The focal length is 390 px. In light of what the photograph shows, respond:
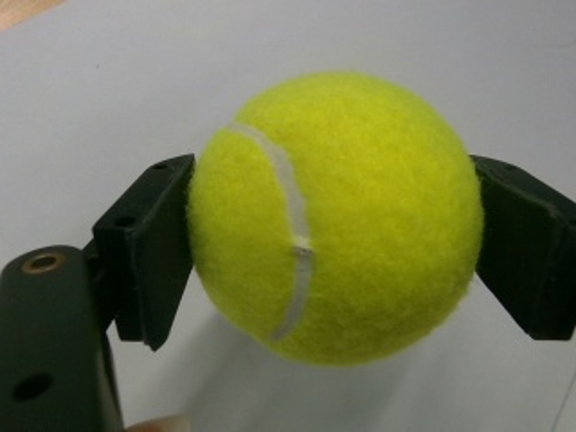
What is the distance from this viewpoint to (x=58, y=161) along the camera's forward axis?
0.171 metres

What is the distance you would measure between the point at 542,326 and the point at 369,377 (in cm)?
7.5

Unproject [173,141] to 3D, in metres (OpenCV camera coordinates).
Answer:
(-0.052, -0.034, 0.180)

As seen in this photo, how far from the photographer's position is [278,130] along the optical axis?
0.069 meters

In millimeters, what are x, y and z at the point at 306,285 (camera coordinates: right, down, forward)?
(3, 12, 66)

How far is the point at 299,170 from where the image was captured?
0.065m

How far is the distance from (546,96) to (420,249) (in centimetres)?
21.1

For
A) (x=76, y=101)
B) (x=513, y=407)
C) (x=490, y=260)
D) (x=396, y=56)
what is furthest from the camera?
(x=396, y=56)

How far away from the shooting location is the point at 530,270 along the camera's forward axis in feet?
0.257

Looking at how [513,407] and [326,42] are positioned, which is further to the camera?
[326,42]

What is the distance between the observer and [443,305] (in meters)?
0.072

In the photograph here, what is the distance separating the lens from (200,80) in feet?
0.651

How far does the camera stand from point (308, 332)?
71 millimetres

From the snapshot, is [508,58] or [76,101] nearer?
[76,101]

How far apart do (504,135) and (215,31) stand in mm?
166

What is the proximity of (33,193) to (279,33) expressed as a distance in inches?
5.83

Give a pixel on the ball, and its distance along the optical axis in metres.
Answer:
(337, 216), 0.063 metres

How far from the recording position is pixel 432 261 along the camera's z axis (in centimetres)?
6.6
